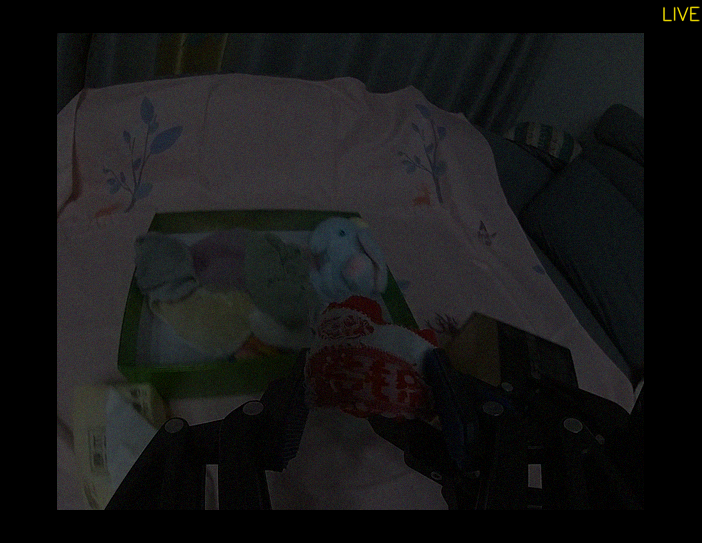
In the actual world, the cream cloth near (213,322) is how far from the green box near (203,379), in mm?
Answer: 53
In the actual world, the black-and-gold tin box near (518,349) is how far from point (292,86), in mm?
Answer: 558
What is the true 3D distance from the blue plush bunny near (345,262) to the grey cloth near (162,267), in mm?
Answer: 181
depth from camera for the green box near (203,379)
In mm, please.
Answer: 184
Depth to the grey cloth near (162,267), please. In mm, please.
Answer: 217
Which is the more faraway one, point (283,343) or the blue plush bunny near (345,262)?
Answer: blue plush bunny near (345,262)
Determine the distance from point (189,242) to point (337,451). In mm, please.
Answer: 282
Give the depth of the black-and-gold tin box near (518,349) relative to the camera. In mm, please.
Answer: 232
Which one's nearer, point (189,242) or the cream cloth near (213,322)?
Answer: cream cloth near (213,322)
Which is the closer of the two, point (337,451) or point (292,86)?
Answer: point (337,451)
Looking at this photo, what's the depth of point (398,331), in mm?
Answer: 107
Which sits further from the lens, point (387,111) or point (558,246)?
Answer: point (558,246)
